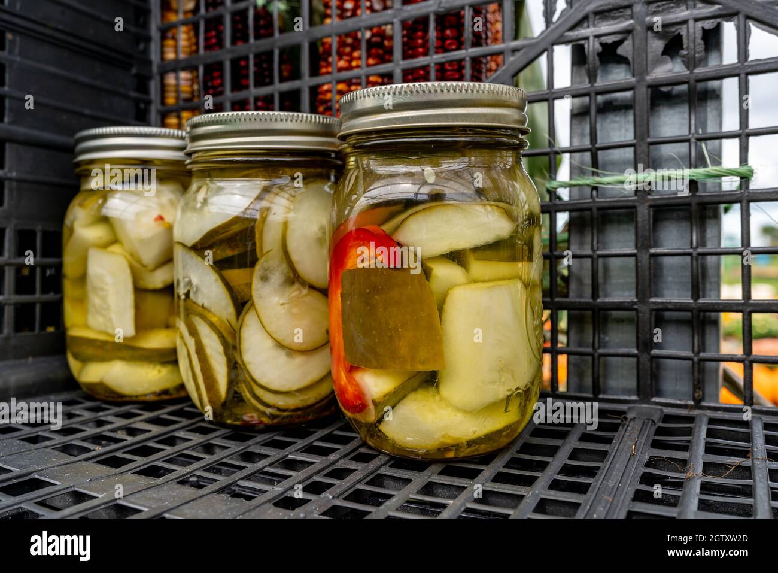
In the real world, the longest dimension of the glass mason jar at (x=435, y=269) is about 13.7 cm.
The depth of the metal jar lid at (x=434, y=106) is 34.6 cm.
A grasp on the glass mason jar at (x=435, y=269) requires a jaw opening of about 7.7 cm.
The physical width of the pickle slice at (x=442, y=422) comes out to 2.2 cm.
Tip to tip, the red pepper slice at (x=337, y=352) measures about 7.2 cm.
